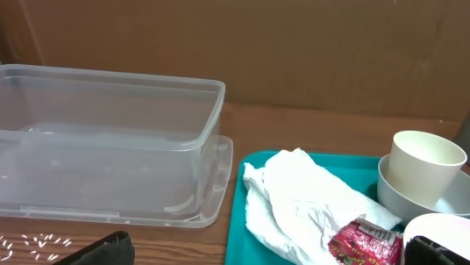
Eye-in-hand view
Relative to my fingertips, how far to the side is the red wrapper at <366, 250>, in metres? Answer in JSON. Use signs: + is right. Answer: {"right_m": 0.089}
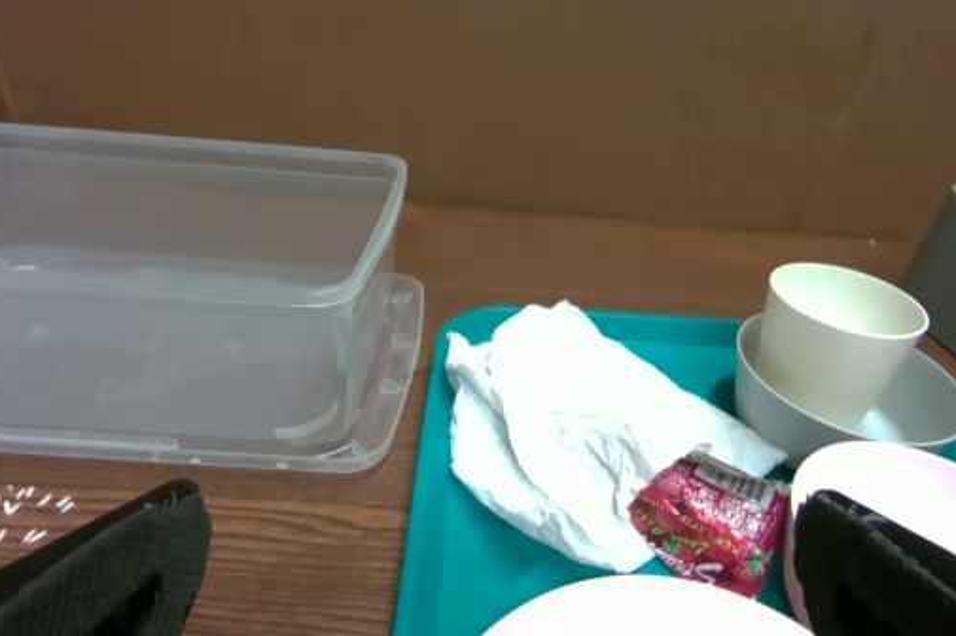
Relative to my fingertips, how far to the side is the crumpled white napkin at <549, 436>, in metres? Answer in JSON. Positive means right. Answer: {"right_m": 0.022}
